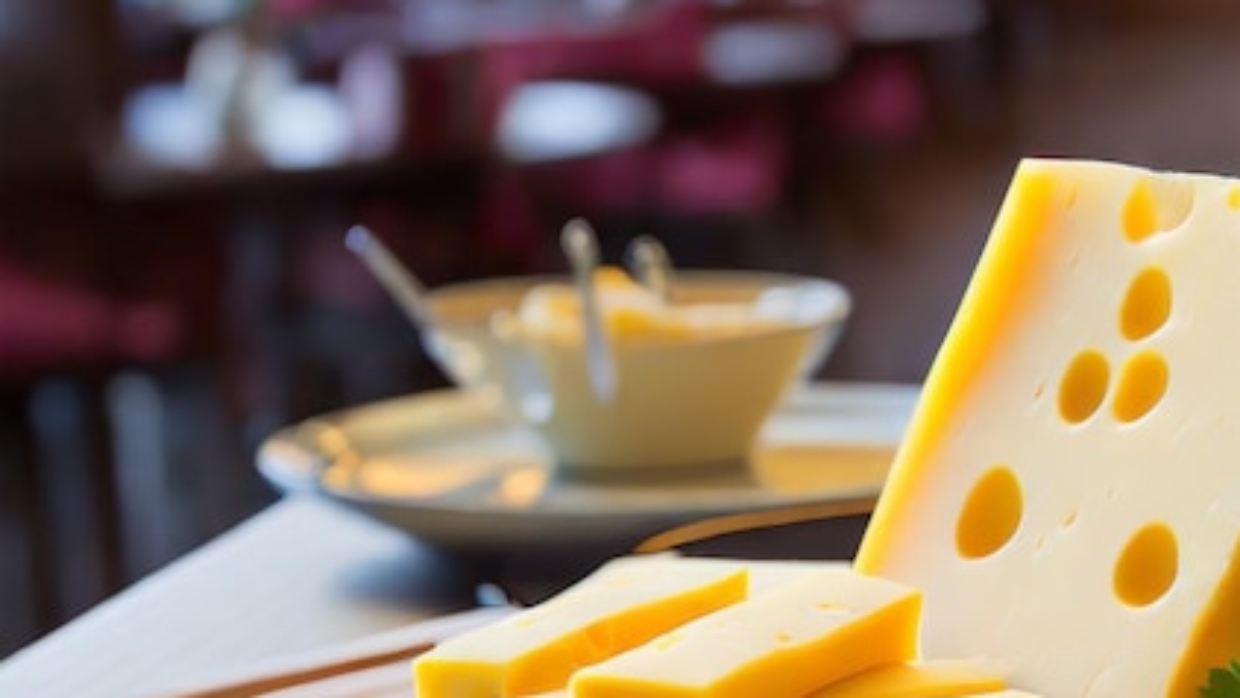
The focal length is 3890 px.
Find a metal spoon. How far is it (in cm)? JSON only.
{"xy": [590, 315], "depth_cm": 120.9}
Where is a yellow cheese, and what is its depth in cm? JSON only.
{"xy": [1174, 447], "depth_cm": 87.9}
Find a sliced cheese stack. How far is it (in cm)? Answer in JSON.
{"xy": [751, 696], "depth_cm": 83.8}
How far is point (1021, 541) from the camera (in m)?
0.910
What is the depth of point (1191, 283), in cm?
90.1
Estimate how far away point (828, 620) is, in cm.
85.9
